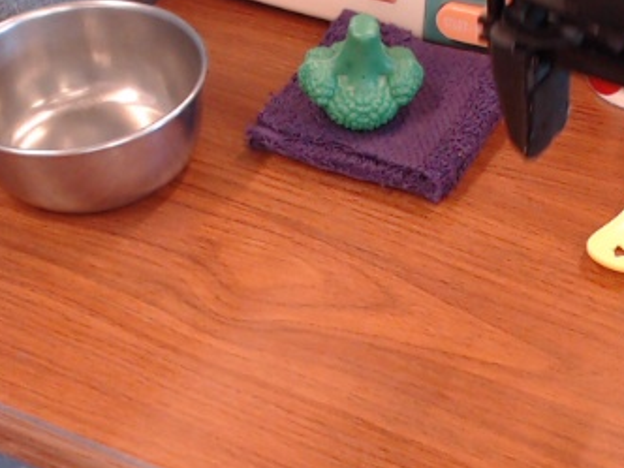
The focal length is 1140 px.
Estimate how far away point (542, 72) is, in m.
0.384
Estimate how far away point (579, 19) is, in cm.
34.8
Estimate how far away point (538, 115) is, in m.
0.395
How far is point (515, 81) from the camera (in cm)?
38.1
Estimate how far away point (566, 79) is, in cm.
40.2
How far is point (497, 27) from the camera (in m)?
0.374
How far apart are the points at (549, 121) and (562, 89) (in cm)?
1.2
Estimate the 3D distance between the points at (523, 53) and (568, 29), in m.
0.019
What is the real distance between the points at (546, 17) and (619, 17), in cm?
4.5
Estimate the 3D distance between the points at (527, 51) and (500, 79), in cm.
1.8
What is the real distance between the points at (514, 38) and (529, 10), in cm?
1.1
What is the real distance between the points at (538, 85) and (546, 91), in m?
0.007
